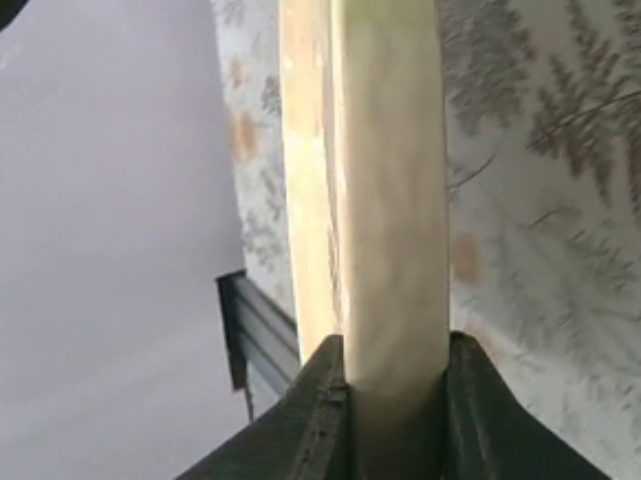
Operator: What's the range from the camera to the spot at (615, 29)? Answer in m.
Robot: 0.217
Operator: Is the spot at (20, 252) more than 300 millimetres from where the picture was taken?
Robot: yes
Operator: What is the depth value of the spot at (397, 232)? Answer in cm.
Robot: 11.6
